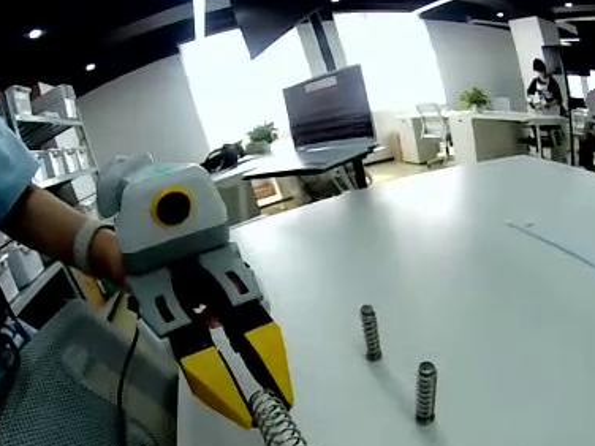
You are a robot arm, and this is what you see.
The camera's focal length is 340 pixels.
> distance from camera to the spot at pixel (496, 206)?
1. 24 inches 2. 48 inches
1
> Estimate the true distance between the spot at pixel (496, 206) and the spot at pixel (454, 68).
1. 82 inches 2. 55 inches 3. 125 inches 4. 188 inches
4
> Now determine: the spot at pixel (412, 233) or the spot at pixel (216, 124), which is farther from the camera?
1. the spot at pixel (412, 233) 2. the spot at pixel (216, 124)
2
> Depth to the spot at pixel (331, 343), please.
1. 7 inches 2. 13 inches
2
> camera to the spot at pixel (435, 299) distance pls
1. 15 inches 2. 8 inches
1
